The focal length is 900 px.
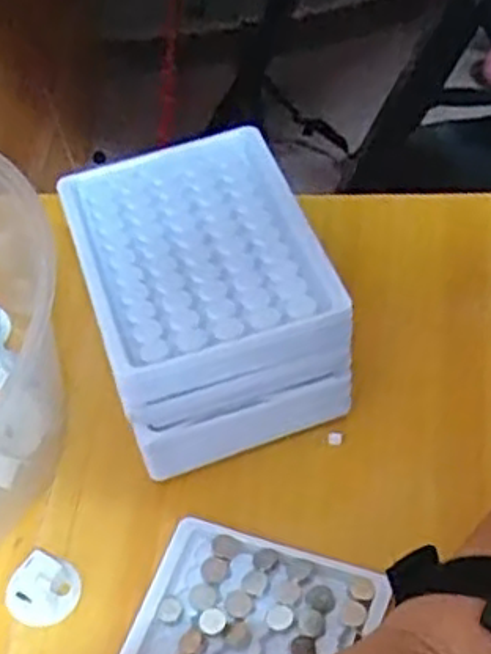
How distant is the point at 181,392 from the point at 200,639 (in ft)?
0.34

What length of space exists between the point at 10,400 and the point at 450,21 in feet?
3.05

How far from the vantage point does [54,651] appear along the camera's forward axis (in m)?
0.36

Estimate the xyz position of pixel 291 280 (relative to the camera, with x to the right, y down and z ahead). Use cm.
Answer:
(1.9, -1.8, 38.0)

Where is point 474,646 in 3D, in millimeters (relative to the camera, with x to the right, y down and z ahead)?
(69, 96, 259)

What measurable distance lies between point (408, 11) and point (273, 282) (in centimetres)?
108.0

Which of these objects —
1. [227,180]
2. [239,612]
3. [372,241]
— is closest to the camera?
[239,612]

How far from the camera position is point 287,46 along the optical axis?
144.0 cm

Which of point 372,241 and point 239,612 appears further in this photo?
point 372,241

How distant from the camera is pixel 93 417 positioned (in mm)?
423

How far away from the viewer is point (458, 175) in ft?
3.80

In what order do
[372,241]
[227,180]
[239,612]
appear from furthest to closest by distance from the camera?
1. [372,241]
2. [227,180]
3. [239,612]

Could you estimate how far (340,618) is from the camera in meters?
0.35

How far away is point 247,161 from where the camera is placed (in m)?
0.44

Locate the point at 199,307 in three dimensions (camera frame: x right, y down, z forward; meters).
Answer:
(-0.019, -0.007, 0.374)

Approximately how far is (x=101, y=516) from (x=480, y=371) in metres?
0.19

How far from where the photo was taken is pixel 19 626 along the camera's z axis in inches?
14.56

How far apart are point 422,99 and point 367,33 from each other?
154 mm

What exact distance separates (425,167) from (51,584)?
35.10 inches

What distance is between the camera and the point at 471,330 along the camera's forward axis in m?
0.45

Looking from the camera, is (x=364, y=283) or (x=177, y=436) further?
(x=364, y=283)

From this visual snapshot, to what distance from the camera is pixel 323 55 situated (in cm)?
145.9
